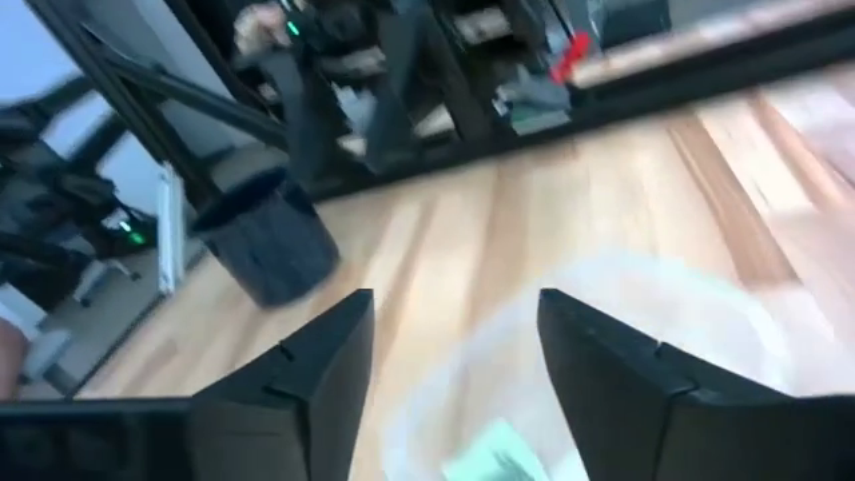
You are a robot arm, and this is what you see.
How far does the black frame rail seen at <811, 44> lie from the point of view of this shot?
324 mm.
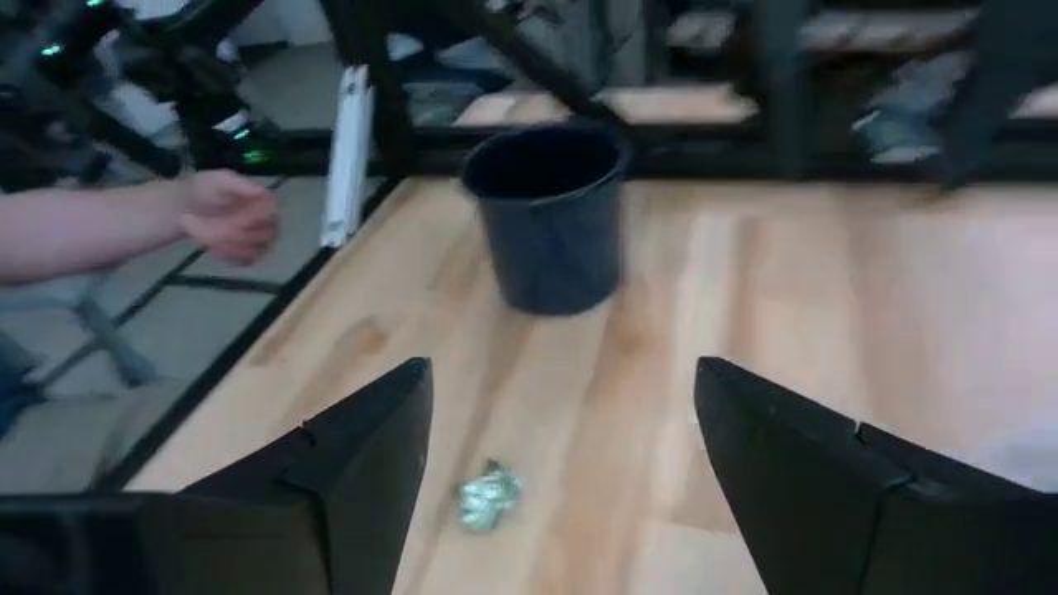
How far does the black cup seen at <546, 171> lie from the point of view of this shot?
349 mm.
